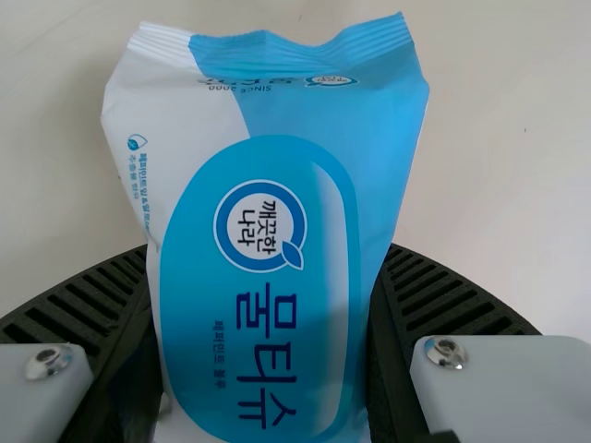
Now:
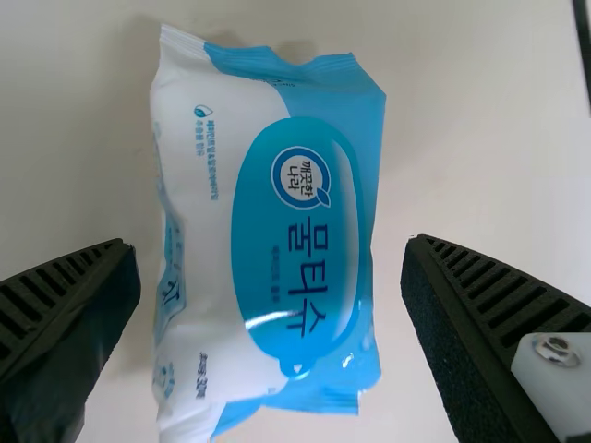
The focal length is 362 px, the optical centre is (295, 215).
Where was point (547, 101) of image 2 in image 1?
out of view
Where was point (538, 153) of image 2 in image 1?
out of view
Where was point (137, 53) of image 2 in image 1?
out of view
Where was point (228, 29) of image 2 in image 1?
out of view
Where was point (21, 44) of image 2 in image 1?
out of view
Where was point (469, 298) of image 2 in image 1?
on the gripper
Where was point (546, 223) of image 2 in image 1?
out of view
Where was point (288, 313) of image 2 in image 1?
moved
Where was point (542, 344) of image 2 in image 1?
on the gripper
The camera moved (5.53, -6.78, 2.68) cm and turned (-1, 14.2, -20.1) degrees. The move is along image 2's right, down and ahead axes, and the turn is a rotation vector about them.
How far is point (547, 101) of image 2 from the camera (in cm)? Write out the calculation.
In image 1: out of view, so can't triangulate
Estimated depth ≈ 23.6 cm
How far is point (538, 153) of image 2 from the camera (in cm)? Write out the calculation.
In image 1: out of view, so can't triangulate
Estimated depth ≈ 23.7 cm
